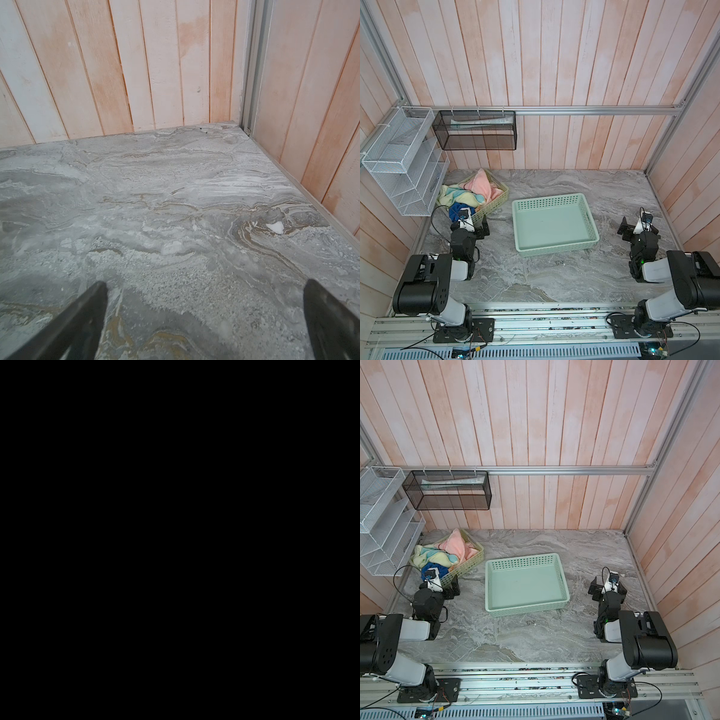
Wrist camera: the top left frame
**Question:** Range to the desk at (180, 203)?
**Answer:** 28.8 centimetres.

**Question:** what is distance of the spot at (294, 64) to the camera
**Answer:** 33.4 centimetres.

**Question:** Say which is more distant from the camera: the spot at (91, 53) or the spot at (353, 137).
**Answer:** The spot at (91, 53).

